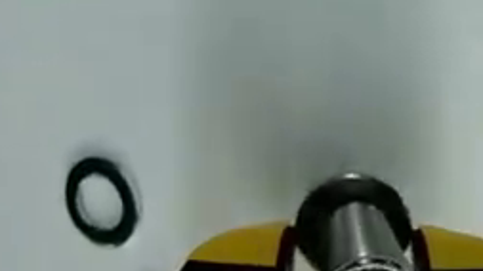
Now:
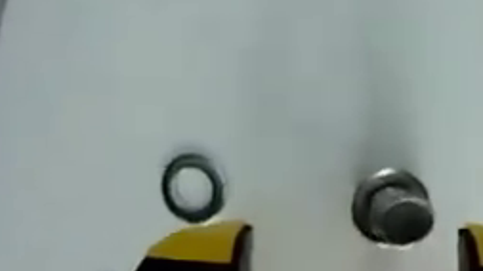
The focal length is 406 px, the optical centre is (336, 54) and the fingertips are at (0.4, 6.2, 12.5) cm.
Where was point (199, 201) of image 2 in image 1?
[108, 216]
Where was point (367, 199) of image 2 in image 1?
[323, 213]
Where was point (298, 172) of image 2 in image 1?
[229, 178]
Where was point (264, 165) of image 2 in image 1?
[190, 171]
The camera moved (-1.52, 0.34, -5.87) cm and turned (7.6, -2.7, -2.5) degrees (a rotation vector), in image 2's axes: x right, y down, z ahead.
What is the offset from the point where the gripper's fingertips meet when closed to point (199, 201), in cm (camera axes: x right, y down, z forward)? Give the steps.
Match in image 1: (108, 216)
Lens distortion: too large to triangulate
Estimated depth ≈ 18.5 cm
Right of the camera ≈ -6.8 cm
Down from the camera ≈ 7.3 cm
Offset = (right, down, depth) - fingertips = (-6.8, 7.3, 18.5) - (0.4, 6.2, 12.5) = (-7.2, 1.1, 6.0) cm
If I closed now, would that point be between the fingertips? no
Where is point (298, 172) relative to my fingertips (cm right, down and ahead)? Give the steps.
Match in image 1: (229, 178)
Lens distortion: small
Without the rotation = (229, 178) rotated by (-7.6, 2.7, 2.5) degrees = (238, 233)
Parallax in y = 233 - 172 = 61 px
Pixels from centre = 233 - 54 = 179 px
Depth = (focal length × move down - pixels from centre × move ahead) / parallax = (406 × 0.34 - 179 × (-5.87)) / 61 = (138.04 - (-1050.73)) / 61 = 1188.77 / 61 = 19.5 cm
Right of the camera ≈ -1.8 cm
Down from the camera ≈ 5.9 cm
Offset = (right, down, depth) - fingertips = (-1.8, 5.9, 19.5) - (0.4, 6.2, 12.5) = (-2.2, -0.3, 7.0) cm
If I closed now, would that point be between the fingertips? no
